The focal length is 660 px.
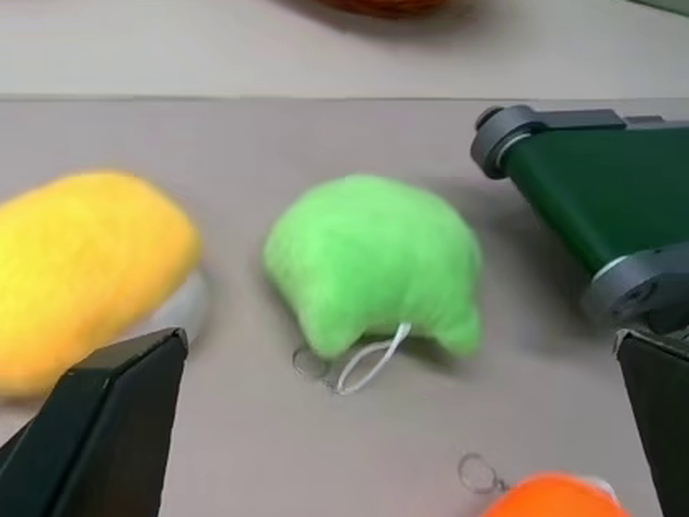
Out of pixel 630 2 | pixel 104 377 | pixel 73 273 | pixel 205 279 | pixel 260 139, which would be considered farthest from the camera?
pixel 630 2

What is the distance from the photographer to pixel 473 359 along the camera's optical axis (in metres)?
0.298

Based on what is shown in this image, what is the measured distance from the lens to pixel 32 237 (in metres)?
0.211

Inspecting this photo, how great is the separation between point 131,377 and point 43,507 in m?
0.021

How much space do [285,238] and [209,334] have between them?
0.168 feet

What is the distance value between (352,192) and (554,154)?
10.9 cm

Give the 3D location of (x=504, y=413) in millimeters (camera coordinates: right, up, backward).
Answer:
(71, -69, -283)

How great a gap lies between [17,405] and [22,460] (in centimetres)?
16.8

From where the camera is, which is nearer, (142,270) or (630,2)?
(142,270)

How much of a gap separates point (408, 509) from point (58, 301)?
0.471 feet

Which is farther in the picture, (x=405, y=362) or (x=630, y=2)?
(x=630, y=2)

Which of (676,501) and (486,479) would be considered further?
(486,479)

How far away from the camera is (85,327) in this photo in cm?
21.1

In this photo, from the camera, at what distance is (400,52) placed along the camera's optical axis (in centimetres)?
47.6

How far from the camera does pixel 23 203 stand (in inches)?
8.90

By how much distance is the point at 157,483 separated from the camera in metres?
0.086

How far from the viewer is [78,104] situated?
1.086 ft

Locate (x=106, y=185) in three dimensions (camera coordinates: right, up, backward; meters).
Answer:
(-0.088, 0.027, -0.243)

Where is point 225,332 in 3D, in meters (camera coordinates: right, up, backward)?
(-0.048, -0.030, -0.261)

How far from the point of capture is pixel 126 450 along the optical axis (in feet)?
0.245

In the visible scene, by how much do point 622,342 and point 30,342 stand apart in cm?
17.5

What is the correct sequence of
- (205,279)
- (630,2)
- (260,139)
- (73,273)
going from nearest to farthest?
(73,273) → (205,279) → (260,139) → (630,2)

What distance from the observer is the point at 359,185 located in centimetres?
28.4
